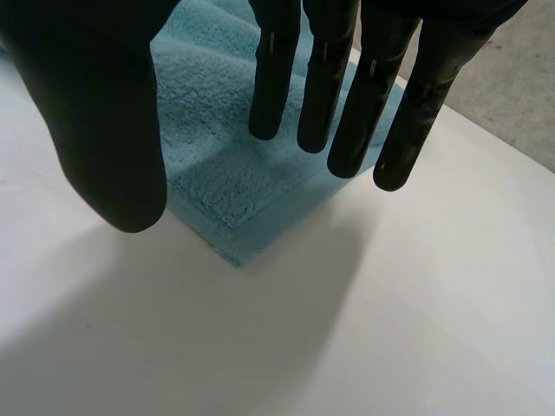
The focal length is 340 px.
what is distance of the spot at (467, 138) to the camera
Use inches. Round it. About 20 inches.
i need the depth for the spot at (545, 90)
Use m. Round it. About 0.53 meters.
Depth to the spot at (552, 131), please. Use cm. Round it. About 55 centimeters.
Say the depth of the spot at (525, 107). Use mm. About 547 millimeters.
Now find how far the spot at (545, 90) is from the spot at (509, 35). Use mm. About 104 millimeters.
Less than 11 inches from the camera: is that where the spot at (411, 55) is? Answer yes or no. No.
